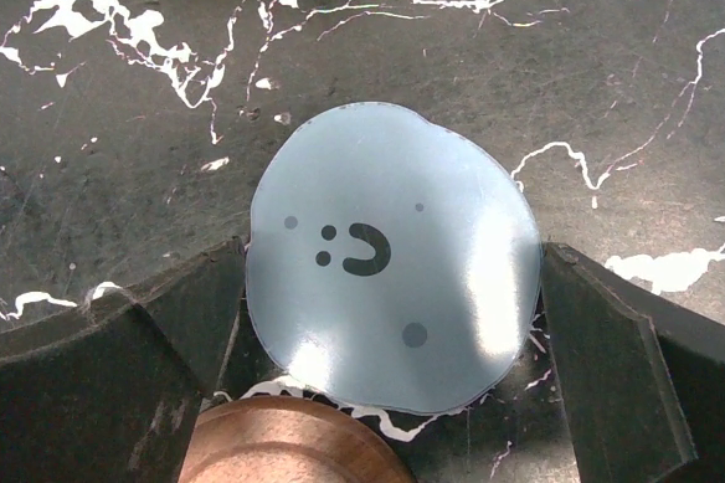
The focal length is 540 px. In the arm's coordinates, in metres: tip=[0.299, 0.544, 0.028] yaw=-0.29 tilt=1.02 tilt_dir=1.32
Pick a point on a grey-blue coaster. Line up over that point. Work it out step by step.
Grey-blue coaster: at (395, 247)
Going straight down, the gripper lands at: (389, 254)
Offset right in the picture ≈ 0.002 m
Offset up in the picture ≈ 0.002 m
Picture right, in the arm's axes = (cos(yaw), sin(yaw)) = (cos(-0.29), sin(-0.29)) = (0.958, -0.286)
Picture up, in the arm's axes = (-sin(yaw), cos(yaw)) = (0.286, 0.958)
Move = offset right * picture right + offset up * picture up = 0.002 * (0.958, -0.286) + 0.002 * (0.286, 0.958) = (0.002, 0.001) m
Target = tip + move = (0.299, 0.544) + (0.002, 0.001) = (0.301, 0.545) m
Distance to move = sqrt(0.002^2 + 0.001^2) = 0.002 m
Lined up already (within 0.02 m)? 0.002 < 0.02, so yes
